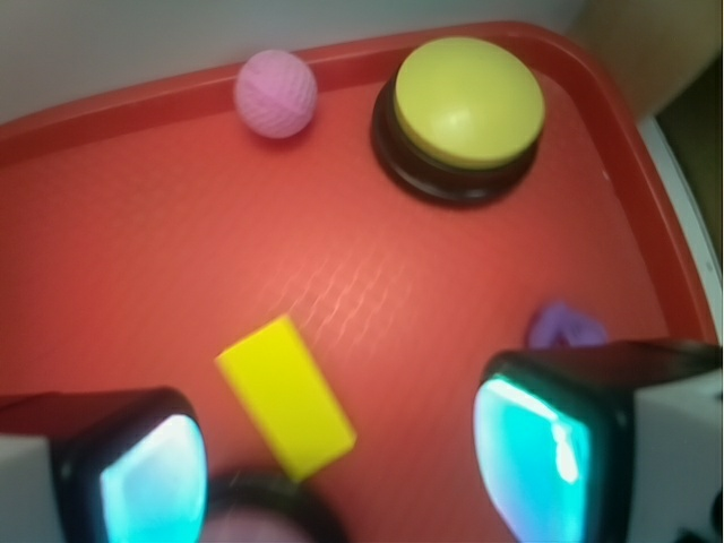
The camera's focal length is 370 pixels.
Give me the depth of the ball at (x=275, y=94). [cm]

18.5 cm

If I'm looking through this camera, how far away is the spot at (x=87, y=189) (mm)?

194 mm

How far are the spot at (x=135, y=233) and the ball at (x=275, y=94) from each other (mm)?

101 mm

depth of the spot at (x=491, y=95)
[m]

0.168 m

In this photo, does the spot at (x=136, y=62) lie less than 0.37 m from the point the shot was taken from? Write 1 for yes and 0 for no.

1

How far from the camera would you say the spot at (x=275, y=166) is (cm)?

19.9 cm

